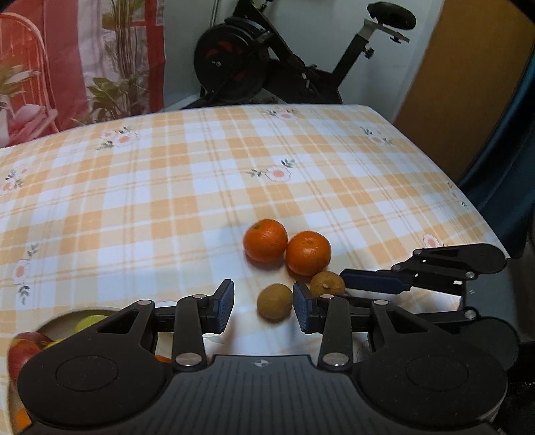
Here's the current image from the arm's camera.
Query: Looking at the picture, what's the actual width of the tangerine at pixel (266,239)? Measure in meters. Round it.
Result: The tangerine at pixel (266,239): about 0.04 meters.
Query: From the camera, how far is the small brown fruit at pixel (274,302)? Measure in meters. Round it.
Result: I'd estimate 0.18 meters.
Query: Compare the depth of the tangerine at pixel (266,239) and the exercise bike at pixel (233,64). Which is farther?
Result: I think the exercise bike.
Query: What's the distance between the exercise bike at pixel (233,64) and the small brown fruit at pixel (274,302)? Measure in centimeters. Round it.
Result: It's about 127 centimeters.
